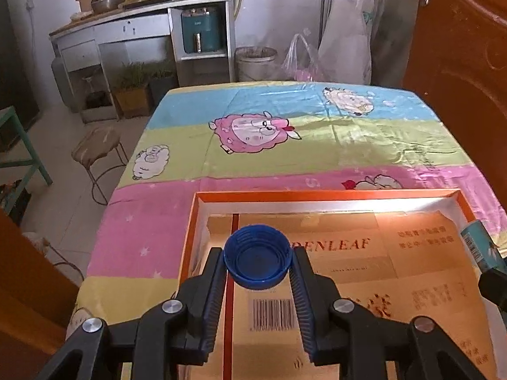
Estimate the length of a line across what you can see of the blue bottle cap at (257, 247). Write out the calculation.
Physical size: about 3.0 cm
Opposite edges: (257, 224), (257, 289)
Apparent size = 289 - 224 = 65 px
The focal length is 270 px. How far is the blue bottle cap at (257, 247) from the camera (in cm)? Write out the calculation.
Depth = focal length * physical size / apparent size = 270 * 3.0 / 65 = 12.5 cm
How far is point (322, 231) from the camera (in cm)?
26.0
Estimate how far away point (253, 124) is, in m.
0.40
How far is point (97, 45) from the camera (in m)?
1.28
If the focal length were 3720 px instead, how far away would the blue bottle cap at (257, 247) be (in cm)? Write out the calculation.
Depth = focal length * physical size / apparent size = 3720 * 3.0 / 65 = 171.7 cm
